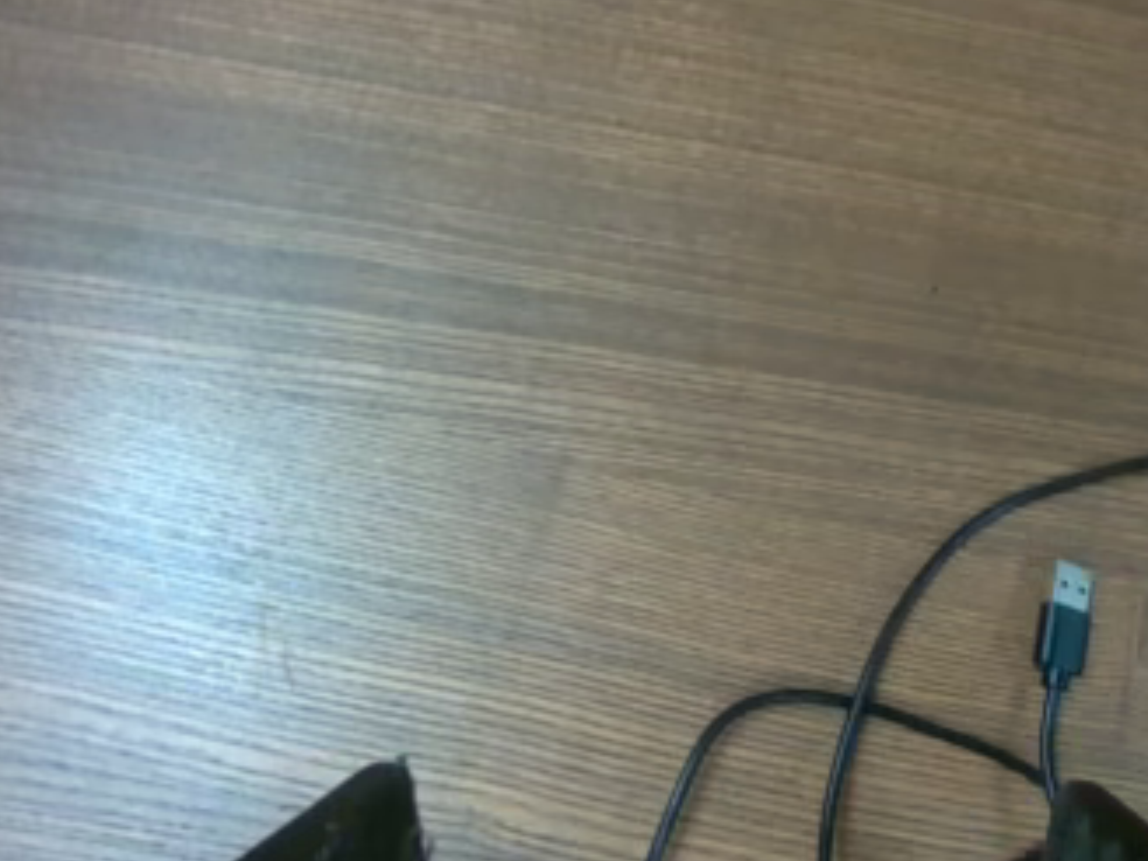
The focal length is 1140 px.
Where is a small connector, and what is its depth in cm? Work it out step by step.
Location: (1062, 656)
Edge pixels: (1058, 688), (1072, 566)
Span in the image = sqrt((1072 - 1058)^2 + (688 - 566)^2) = 123 px
Actual span: about 3.3 cm
Depth = focal length * actual span / span in the image = 1140 * 3.3 / 123 = 30.6 cm
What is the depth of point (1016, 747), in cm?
30.3
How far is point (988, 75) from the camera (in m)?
0.35
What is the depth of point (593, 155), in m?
0.33
